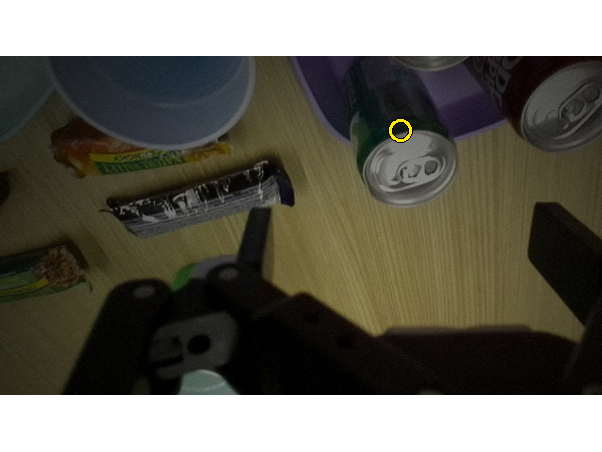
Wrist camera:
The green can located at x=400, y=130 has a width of five centimetres.
